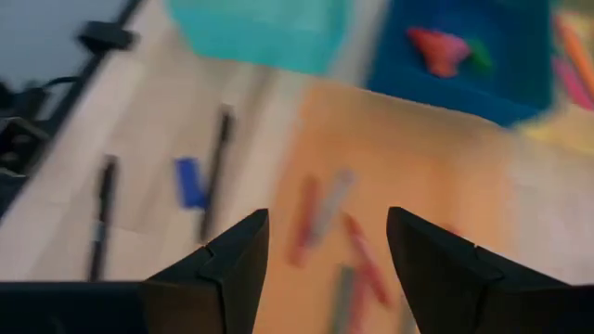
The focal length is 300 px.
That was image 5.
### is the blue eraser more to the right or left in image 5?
Left

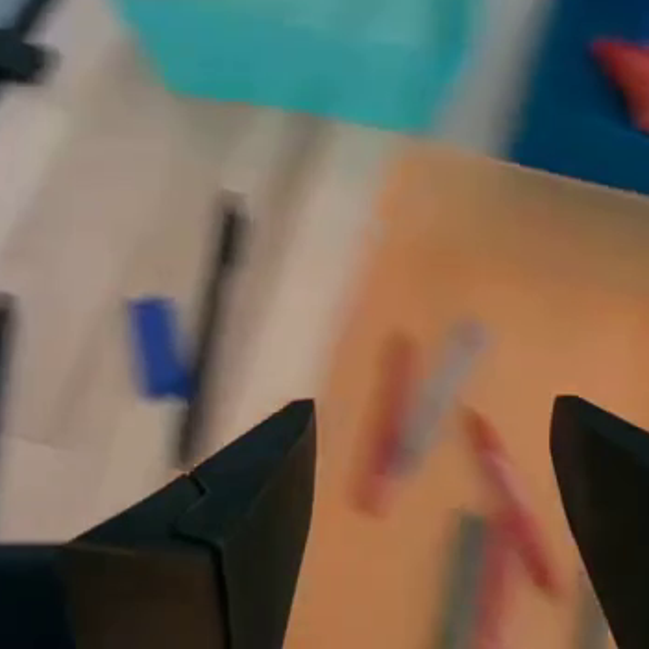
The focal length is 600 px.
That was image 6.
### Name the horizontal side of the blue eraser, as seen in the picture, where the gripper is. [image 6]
Right

